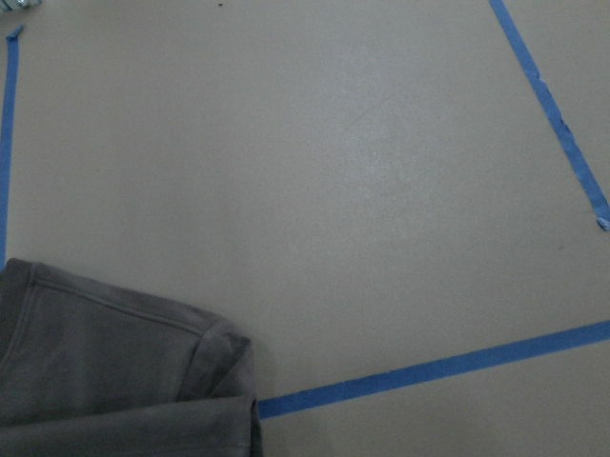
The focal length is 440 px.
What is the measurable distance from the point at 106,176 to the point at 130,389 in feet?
0.505

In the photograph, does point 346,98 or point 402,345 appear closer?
point 402,345

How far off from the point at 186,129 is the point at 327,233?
0.138 metres

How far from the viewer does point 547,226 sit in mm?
276

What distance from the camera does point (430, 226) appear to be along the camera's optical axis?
28.4 cm

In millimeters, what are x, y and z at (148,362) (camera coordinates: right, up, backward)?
(-97, -83, -270)

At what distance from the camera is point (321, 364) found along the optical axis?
0.259 m

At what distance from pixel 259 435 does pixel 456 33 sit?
0.316 metres

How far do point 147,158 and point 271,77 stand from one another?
4.45 inches

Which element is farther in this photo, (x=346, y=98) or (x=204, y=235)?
(x=346, y=98)

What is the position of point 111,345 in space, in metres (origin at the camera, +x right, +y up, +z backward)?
(-0.122, -0.074, -0.276)

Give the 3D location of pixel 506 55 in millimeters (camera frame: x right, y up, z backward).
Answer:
(149, 128, -327)

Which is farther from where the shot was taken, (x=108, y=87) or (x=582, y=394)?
(x=108, y=87)

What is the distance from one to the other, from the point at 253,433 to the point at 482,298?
155 mm

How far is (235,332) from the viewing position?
0.890ft

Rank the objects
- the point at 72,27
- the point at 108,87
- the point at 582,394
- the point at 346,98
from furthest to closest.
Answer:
the point at 72,27 → the point at 108,87 → the point at 346,98 → the point at 582,394

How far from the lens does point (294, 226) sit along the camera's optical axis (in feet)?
0.966

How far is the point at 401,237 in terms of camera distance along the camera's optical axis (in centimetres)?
28.3

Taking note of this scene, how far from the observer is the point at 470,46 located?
1.097 feet

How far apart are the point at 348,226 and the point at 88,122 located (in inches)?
8.75

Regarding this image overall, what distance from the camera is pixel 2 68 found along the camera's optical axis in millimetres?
378

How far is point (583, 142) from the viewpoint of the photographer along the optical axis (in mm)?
295

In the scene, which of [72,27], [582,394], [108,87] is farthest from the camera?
[72,27]
